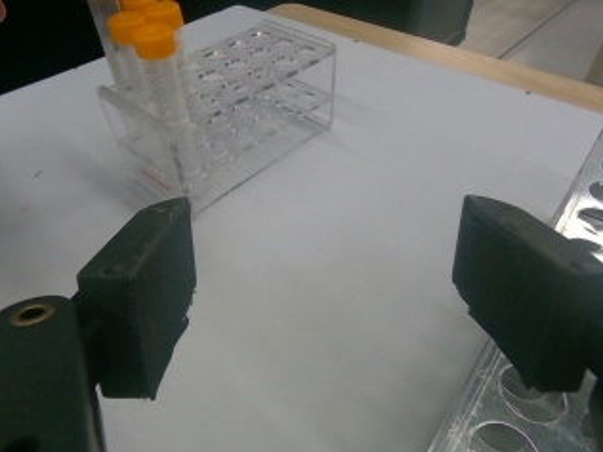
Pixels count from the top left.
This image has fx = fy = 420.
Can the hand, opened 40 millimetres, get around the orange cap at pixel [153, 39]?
yes
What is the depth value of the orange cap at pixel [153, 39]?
About 8.1 inches from the camera.
